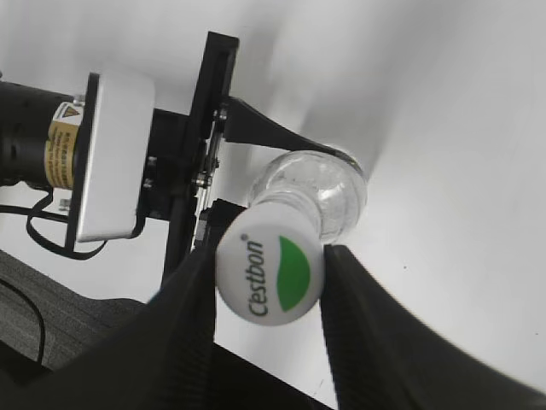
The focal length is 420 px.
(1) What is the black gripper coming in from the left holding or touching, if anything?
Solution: It is holding a clear plastic bottle between its jaws.
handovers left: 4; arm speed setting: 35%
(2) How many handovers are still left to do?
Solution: 4 handovers
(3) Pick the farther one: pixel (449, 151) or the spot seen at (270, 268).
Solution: pixel (449, 151)
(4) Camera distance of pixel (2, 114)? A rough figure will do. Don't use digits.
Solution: twenty-two centimetres
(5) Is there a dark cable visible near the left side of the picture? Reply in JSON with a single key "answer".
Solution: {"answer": "yes"}
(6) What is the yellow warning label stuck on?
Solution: The yellow warning label is on the black cylindrical part of the robot arm at the left.
